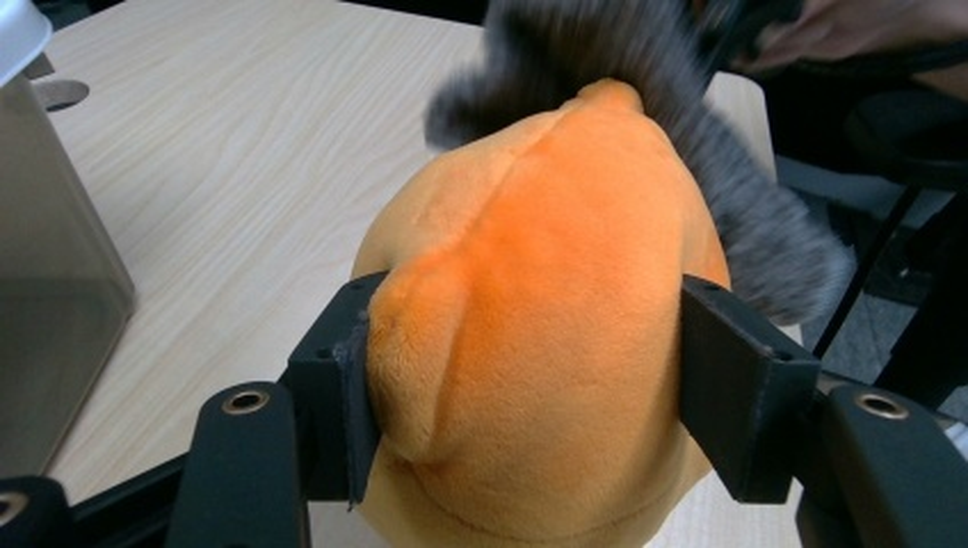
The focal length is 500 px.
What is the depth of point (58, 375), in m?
0.21
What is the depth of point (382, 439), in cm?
8.8
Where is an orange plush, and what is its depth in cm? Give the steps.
Position in the image: (539, 238)
Endpoints: (371, 316), (679, 311)
Apparent size = sqrt((679 - 371)**2 + (316 - 311)**2) = 308 px
Physical size ~ 5.3 cm
Depth = focal length * physical size / apparent size = 500 * 5.3 / 308 = 8.6 cm
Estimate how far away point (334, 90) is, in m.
0.39
